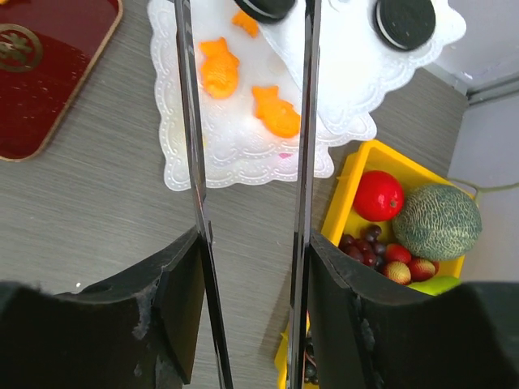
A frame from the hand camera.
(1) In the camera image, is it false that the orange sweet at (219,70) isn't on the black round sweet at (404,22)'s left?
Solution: yes
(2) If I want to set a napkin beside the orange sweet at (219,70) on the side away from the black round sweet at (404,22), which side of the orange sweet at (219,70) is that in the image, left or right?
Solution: left
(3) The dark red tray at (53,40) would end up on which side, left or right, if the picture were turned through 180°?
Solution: right
